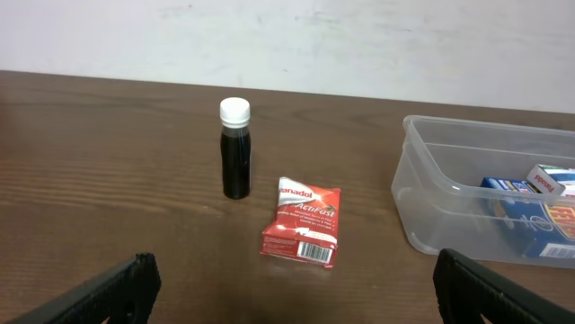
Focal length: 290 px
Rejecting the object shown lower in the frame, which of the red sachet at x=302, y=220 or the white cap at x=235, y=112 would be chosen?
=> the white cap
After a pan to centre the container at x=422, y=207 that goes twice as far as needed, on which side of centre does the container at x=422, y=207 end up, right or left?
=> left
